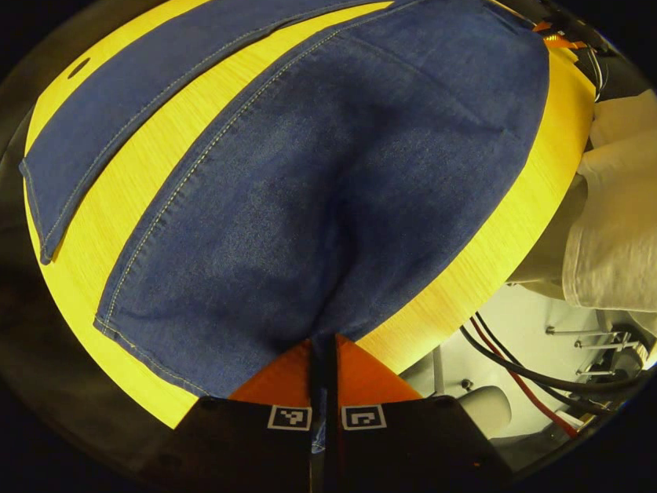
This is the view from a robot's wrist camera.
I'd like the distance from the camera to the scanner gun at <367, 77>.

This photo doesn't show any scanner gun.

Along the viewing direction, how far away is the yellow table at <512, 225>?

The range from the camera to the yellow table at <512, 225> is 130 mm.

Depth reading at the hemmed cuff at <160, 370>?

The image puts the hemmed cuff at <160, 370> at a depth of 126 mm.

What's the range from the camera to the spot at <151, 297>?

Along the camera's viewing axis, the spot at <151, 297> is 123 mm out.

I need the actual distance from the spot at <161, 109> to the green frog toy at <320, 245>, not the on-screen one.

The camera can't see the green frog toy from here.

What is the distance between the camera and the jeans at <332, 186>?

The camera is separated from the jeans at <332, 186> by 124 mm.

